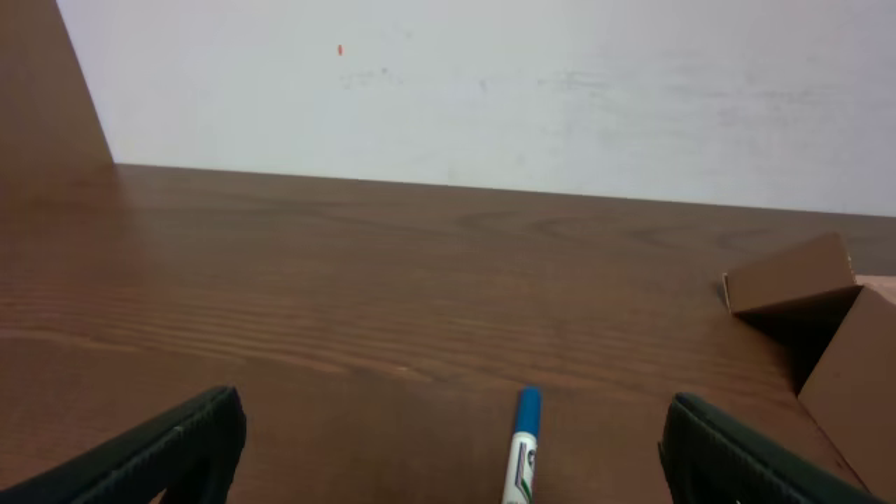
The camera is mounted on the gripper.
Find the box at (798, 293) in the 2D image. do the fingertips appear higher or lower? lower
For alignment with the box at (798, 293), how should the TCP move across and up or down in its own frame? 247 millimeters right / 94 millimeters down
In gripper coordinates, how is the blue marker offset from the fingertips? 44 millimeters right / 146 millimeters down / 121 millimeters forward
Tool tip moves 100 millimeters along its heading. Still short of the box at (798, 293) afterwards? yes
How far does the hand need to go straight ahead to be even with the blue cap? ~161 millimeters
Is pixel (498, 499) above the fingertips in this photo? no
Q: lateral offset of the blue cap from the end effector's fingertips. 53 millimeters right
